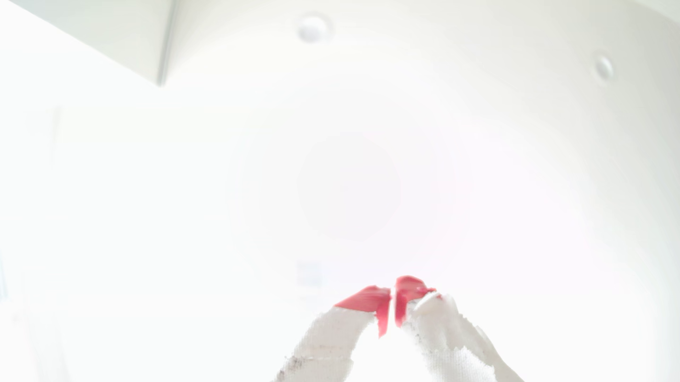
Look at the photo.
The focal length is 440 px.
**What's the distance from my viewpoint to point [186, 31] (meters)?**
0.247 meters.

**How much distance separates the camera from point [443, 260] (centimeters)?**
26.7 centimeters.

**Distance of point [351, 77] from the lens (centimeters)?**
25.8 centimeters.

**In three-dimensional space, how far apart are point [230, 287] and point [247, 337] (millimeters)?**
35 millimeters.

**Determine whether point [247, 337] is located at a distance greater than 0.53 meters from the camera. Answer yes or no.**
No.

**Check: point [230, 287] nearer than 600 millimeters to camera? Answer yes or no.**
Yes.

